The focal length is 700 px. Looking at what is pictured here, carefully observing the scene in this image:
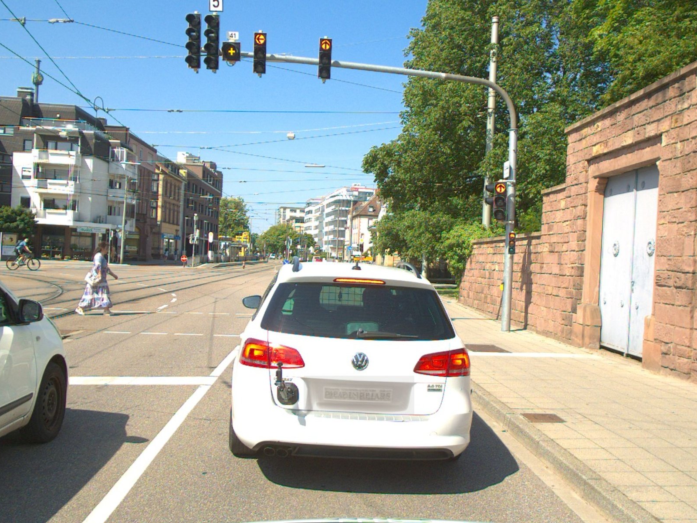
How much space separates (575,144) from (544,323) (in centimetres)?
371

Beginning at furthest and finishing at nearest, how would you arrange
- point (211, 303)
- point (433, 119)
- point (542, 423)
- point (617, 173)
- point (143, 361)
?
point (433, 119), point (211, 303), point (617, 173), point (143, 361), point (542, 423)

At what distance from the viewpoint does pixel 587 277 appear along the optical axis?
1266 centimetres

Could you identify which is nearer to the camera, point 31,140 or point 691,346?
point 691,346

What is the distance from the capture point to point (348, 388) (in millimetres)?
4584

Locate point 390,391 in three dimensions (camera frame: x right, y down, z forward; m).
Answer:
(0.27, 0.81, 4.61)

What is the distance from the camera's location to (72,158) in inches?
2699

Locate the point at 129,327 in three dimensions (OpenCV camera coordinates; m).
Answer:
(-4.31, 1.24, 13.78)

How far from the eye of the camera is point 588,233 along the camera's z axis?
1274cm

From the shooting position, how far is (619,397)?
7542 mm

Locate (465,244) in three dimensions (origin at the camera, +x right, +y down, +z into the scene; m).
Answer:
(3.73, -0.52, 22.43)

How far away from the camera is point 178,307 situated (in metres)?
19.4

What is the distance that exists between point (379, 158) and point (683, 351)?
67.4ft

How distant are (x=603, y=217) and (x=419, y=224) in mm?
29386

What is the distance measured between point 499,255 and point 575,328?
6.35 m

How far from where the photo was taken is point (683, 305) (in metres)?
9.24

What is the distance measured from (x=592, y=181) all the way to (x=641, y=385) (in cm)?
513

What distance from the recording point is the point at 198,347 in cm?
1116

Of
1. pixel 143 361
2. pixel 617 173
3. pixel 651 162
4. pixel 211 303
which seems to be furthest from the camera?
pixel 211 303

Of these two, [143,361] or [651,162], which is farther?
[651,162]

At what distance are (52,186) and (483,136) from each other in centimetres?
5316

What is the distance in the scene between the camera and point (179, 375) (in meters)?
8.61

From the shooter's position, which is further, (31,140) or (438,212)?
(31,140)
